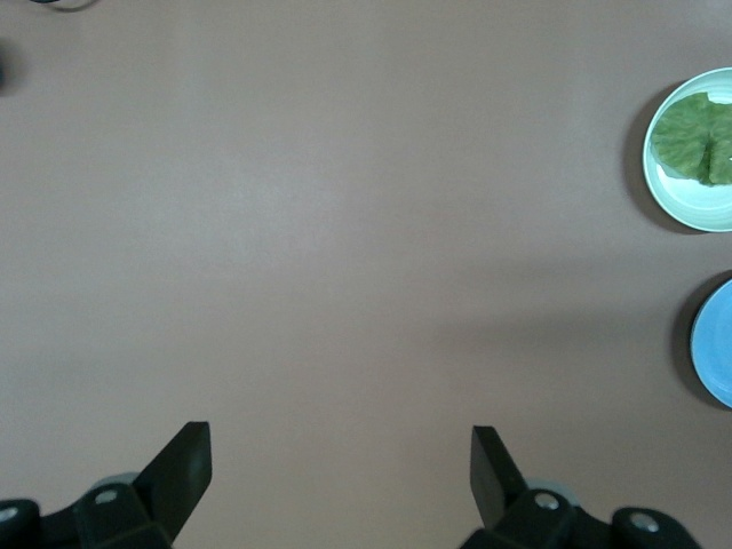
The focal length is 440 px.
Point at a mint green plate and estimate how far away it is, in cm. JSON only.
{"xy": [702, 206], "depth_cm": 56.6}
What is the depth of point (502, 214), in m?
0.59
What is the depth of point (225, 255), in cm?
61.2
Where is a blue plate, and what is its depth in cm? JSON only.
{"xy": [713, 325], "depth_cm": 57.6}
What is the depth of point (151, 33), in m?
0.59
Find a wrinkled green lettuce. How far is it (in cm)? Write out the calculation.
Location: (692, 134)
Opposite edges: (691, 95), (691, 177)
Apparent size = 177 − 95 = 82 px
True size ≈ 10.1 cm
Distance from the camera = focal length × true size / apparent size = 440 × 10.1 / 82 = 54.2 cm
